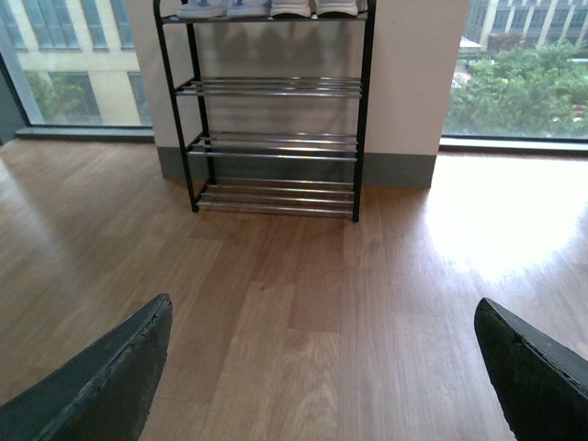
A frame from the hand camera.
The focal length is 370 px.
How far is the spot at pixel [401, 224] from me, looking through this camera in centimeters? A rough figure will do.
107

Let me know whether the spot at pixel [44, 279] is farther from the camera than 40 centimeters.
yes

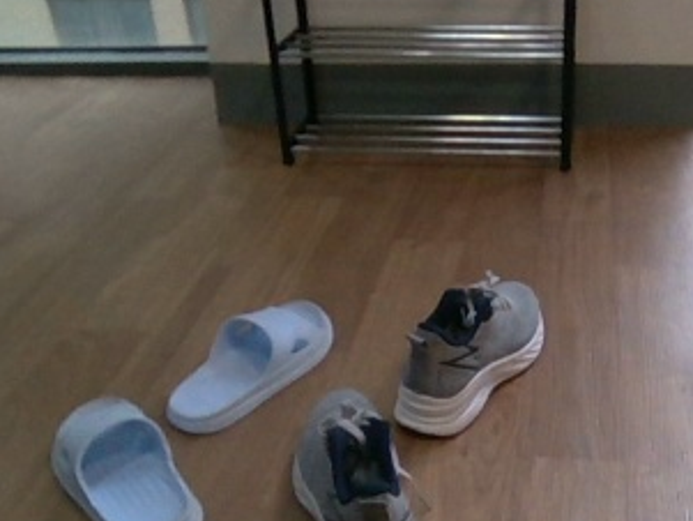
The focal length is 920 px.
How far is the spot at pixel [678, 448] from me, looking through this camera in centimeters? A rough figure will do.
85

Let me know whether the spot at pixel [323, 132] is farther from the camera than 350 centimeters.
no

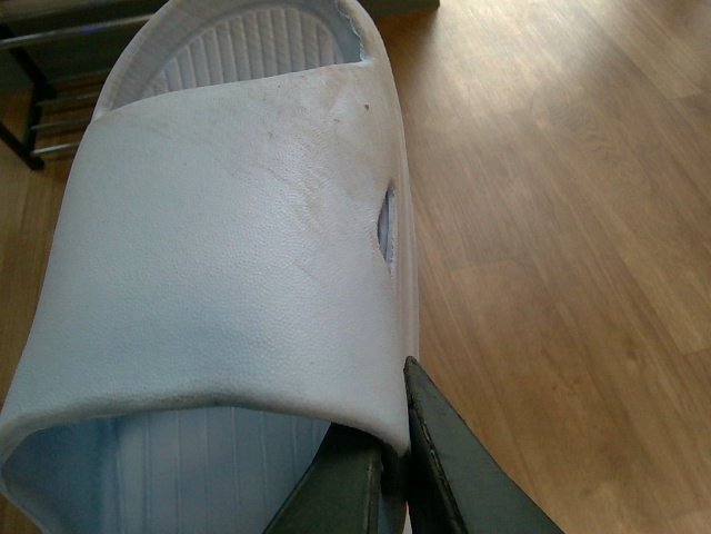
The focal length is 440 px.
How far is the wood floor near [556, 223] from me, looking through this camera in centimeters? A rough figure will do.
60

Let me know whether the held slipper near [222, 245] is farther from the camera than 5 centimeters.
yes

